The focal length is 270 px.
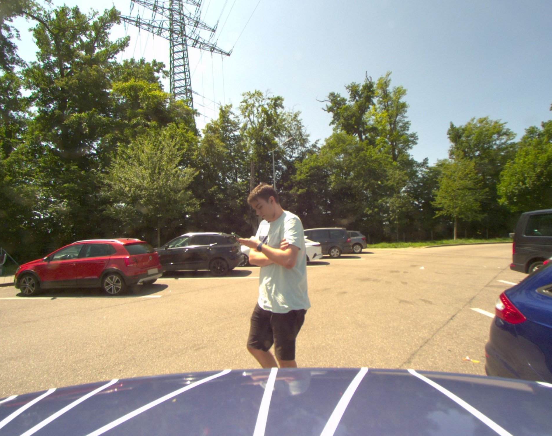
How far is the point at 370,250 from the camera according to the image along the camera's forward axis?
19.8 m

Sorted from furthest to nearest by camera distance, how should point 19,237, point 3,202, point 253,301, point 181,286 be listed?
point 19,237, point 3,202, point 181,286, point 253,301

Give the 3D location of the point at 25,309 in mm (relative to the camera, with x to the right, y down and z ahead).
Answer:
(-5999, 2202, 6223)

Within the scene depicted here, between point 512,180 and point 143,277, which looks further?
point 512,180

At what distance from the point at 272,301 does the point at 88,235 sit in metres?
23.2

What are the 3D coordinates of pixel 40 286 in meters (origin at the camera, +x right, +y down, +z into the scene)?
(-6.24, 1.84, 6.93)

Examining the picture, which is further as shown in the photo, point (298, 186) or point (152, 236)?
point (298, 186)

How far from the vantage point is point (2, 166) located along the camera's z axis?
43.2 ft

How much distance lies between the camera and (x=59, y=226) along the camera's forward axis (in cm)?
1893

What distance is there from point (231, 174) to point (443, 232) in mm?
28034

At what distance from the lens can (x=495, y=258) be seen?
13636mm

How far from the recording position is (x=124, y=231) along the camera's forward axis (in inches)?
677

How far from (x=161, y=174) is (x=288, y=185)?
13660 millimetres

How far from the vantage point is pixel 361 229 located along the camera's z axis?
29.6 m

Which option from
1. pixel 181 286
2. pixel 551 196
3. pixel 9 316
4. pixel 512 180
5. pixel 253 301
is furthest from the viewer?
pixel 512 180

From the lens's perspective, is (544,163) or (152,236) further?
(544,163)

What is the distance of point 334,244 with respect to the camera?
1455 centimetres

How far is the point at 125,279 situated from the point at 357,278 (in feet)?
23.1

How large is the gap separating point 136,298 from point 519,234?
10.3m

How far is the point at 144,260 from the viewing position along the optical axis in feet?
23.9

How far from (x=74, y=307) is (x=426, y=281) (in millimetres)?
9708

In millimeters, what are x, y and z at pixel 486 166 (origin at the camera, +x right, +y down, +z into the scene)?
(30903, -7498, 39715)

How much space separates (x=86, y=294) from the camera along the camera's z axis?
6.77 meters
